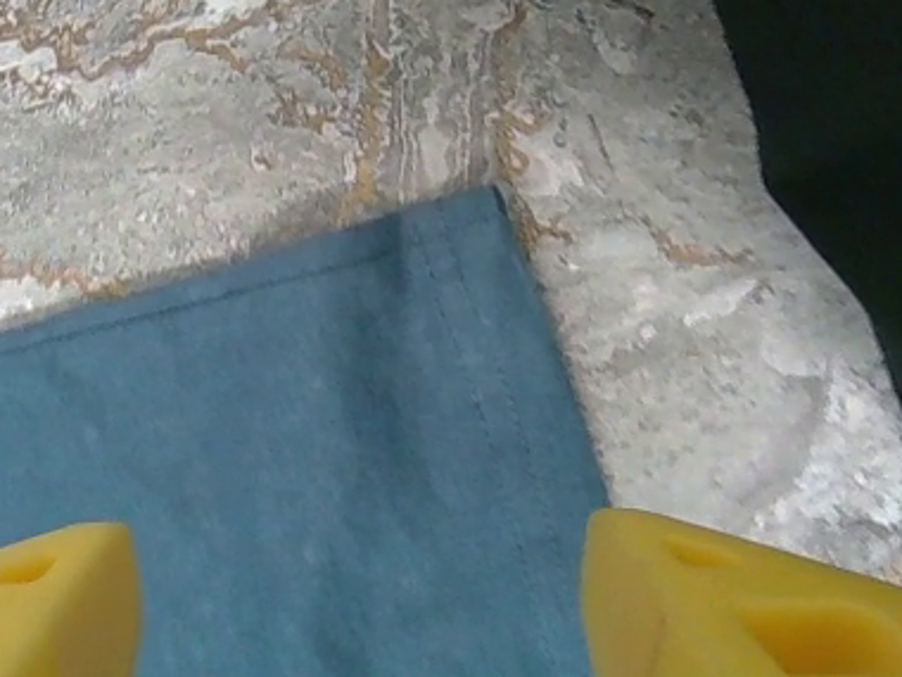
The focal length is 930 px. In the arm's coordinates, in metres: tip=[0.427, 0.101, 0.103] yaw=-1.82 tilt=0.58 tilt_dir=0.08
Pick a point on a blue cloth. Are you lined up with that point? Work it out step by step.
Blue cloth: pixel (333, 428)
Spot straight below the gripper: (452, 440)
Gap right in the picture ≈ -0.023 m
Gap up in the picture ≈ 0.002 m
Picture right, in the arm's axes = (cos(yaw), sin(yaw)) = (cos(-1.82), sin(-1.82)) = (-0.247, -0.969)
Picture up, in the arm's axes = (-sin(yaw), cos(yaw)) = (0.969, -0.247)
Move = gap right × picture right + gap up × picture up = -0.023 × (-0.247, -0.969) + 0.002 × (0.969, -0.247) = (0.008, 0.022) m
New position = tip + move = (0.427, 0.101) + (0.008, 0.022) = (0.435, 0.123) m
Distance to move = √(0.008² + 0.022²) = 0.023 m
Lined up (within 0.02 m)? 0.023 ≥ 0.02, so no
